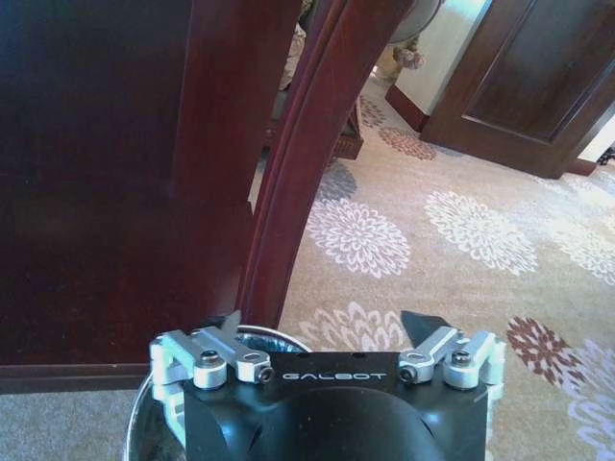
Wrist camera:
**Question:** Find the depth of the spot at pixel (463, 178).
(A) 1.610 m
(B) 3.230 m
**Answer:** A

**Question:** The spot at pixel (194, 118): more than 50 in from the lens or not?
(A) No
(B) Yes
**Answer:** A

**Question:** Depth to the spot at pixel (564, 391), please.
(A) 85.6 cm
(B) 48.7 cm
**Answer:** A

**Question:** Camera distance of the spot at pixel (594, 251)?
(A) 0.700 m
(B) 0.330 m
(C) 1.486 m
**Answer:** C

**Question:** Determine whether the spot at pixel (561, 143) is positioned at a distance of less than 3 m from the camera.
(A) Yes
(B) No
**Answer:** A

